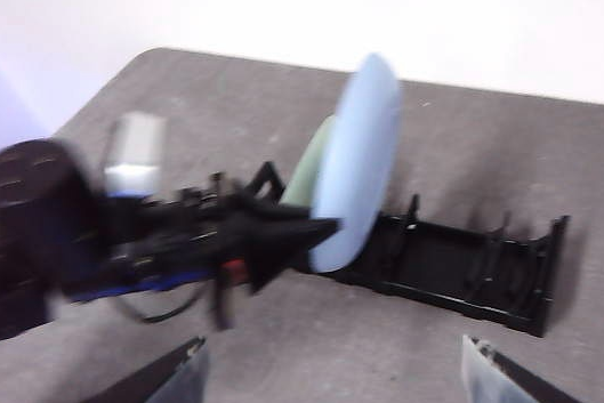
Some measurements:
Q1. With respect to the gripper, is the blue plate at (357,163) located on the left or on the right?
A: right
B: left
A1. A: right

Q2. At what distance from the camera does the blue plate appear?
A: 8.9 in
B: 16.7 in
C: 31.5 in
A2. B: 16.7 in

